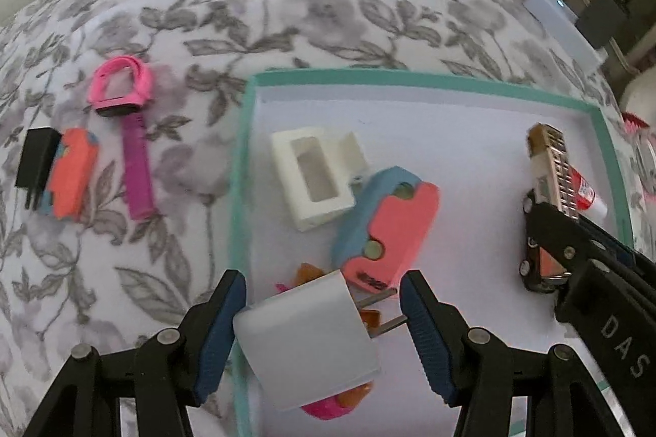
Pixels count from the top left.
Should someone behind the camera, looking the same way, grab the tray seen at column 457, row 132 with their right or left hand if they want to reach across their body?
Left
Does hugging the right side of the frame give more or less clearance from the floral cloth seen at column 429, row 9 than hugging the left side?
Less
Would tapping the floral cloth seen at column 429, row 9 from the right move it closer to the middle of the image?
Yes
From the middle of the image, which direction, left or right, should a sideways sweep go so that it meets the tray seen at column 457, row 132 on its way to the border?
Right
